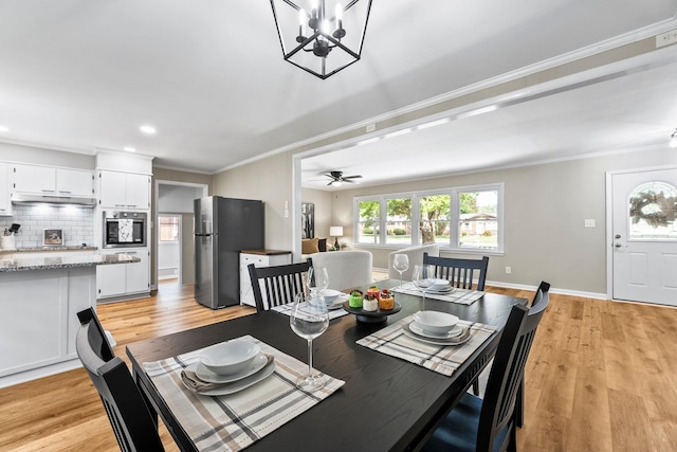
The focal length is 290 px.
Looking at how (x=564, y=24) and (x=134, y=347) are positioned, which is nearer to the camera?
(x=134, y=347)

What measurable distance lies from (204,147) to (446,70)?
362cm

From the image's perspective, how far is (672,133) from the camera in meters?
3.79

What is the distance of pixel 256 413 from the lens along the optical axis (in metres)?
0.71

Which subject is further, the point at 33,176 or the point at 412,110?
the point at 33,176

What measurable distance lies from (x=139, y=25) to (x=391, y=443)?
2490 mm

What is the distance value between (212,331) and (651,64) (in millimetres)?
2928

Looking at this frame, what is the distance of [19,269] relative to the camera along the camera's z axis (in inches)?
81.1

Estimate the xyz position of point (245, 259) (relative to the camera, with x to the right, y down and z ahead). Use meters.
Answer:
(-1.43, 0.52, 4.54)

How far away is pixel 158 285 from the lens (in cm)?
579

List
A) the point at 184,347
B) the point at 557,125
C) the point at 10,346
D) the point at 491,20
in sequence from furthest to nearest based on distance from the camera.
the point at 557,125
the point at 10,346
the point at 491,20
the point at 184,347

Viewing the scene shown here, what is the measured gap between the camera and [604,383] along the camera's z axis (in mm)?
2254

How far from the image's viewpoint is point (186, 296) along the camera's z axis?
5039mm

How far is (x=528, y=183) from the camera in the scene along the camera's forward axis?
548 cm

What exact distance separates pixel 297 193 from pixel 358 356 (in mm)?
3495

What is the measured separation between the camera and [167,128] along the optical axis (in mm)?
3645

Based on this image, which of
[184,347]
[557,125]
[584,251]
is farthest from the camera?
[584,251]

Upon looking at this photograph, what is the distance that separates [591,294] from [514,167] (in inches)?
99.2

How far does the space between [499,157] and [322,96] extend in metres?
3.73

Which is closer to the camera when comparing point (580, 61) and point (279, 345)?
point (279, 345)

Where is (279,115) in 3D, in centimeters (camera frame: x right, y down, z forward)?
(-65, -122, 325)

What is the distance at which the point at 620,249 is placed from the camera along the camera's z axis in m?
4.57

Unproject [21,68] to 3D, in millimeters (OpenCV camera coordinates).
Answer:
(-2474, -1231, 2293)
